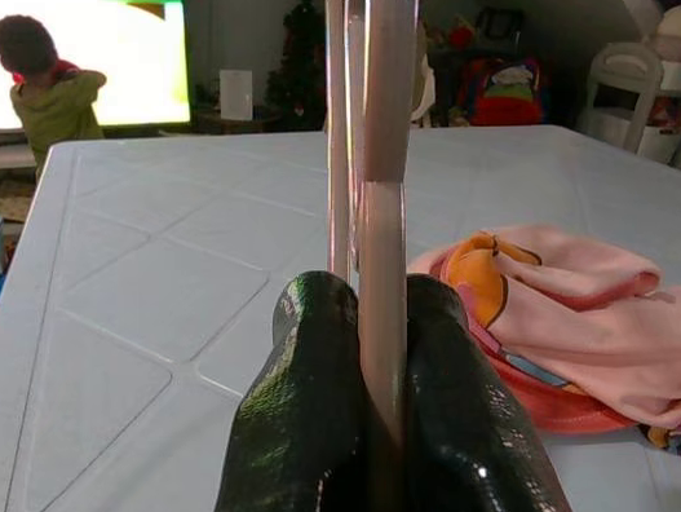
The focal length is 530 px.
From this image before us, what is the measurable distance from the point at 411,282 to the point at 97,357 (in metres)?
0.236

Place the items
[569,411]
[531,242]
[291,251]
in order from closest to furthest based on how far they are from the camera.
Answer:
1. [569,411]
2. [531,242]
3. [291,251]

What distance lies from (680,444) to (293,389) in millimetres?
249

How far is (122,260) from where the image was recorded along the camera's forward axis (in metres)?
0.368

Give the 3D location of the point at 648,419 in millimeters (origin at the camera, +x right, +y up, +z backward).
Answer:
(138, -74, -236)

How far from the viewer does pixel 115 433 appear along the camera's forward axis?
0.744ft

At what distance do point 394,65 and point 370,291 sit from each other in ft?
0.098

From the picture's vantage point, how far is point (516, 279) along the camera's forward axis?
0.290m

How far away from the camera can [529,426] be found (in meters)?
0.062

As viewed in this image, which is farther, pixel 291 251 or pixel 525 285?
pixel 291 251

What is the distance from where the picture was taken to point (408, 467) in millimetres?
63

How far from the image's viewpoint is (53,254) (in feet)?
1.224

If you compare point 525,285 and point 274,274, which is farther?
point 274,274

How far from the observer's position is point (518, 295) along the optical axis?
0.273 m

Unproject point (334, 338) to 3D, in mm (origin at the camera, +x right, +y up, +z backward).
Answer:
(-1, -11, -71)

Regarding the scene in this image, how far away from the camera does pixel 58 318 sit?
0.982ft

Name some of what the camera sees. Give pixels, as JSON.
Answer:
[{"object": "hanger", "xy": [383, 117]}]
